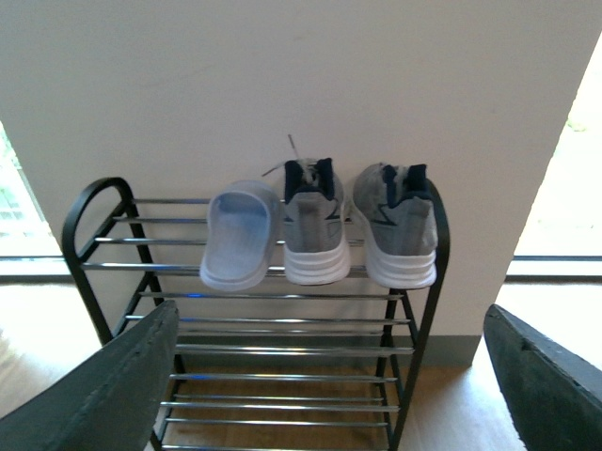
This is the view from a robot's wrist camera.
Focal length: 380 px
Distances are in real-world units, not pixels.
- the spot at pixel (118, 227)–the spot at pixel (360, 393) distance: 65.5 centimetres
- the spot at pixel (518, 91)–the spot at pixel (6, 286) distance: 158.1 centimetres
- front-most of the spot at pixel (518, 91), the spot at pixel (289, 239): the spot at pixel (289, 239)
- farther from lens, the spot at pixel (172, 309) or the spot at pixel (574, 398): the spot at pixel (172, 309)
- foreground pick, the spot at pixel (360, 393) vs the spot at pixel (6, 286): the spot at pixel (360, 393)
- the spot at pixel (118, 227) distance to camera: 61.0 centimetres
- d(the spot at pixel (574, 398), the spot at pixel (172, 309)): 9.0 centimetres
